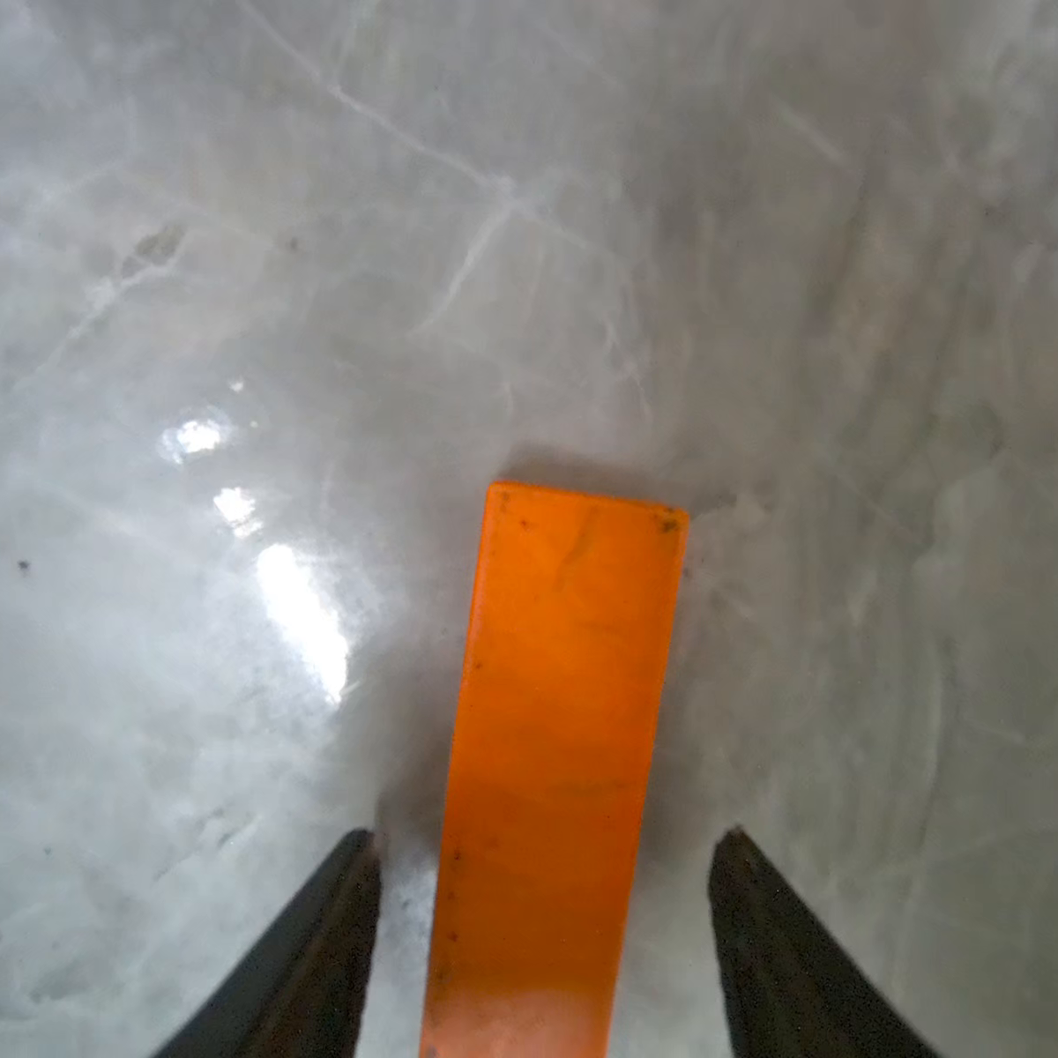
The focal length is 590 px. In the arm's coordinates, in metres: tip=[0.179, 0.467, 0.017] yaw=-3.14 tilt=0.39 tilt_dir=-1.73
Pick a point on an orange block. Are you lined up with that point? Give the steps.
Orange block: at (560, 733)
Going straight down, the gripper lands at: (545, 865)
Offset right in the image ≈ 0.001 m
Offset up in the image ≈ 0.024 m
Image right, in the arm's axes = (cos(yaw), sin(yaw)) = (cos(-3.14), sin(-3.14)) = (-1.000, -0.002)
Image up, in the arm's axes = (-sin(yaw), cos(yaw)) = (0.002, -1.000)
Move = offset right · image right + offset up · image up = 0.001 · (-1.000, -0.002) + 0.024 · (0.002, -1.000) = (-0.001, -0.024) m
Target = tip + move = (0.179, 0.467) + (-0.001, -0.024) = (0.178, 0.443) m
Distance to move = √((-0.001)² + (-0.024)²) = 0.024 m
Lined up (within 0.02 m)? 0.024 ≥ 0.02, so no
